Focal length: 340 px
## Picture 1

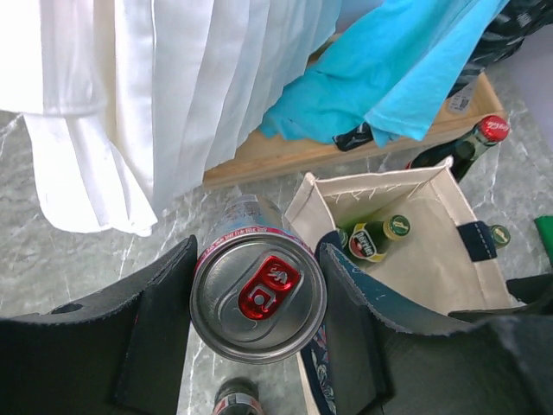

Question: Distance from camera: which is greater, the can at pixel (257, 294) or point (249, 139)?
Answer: Point (249, 139)

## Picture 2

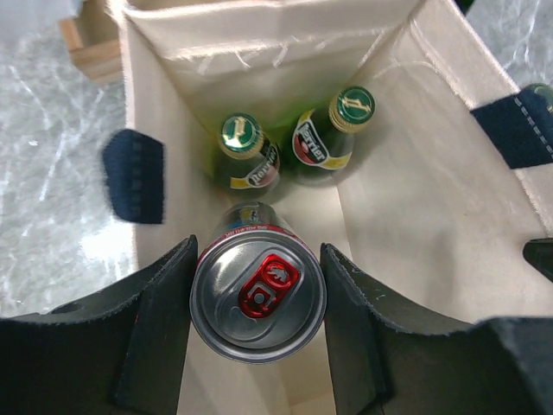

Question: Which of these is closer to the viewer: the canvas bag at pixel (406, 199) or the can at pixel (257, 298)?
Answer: The can

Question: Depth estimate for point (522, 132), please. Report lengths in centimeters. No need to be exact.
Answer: Approx. 15 centimetres

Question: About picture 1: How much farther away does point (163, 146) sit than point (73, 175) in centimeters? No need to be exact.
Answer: Approx. 5 centimetres

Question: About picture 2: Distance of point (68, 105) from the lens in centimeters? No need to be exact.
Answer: Approx. 39 centimetres

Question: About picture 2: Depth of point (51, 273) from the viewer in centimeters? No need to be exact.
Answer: Approx. 38 centimetres

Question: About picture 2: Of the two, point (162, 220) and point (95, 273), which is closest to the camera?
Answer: Point (162, 220)

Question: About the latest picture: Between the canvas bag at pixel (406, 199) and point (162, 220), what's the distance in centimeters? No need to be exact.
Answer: Approx. 19 centimetres

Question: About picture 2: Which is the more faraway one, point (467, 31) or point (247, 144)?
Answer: Point (247, 144)

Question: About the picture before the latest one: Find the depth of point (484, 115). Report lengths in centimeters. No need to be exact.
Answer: Approx. 61 centimetres

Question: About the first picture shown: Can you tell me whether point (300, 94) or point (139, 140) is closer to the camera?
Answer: Point (139, 140)

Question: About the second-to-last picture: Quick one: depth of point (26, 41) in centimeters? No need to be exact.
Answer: Approx. 16 centimetres

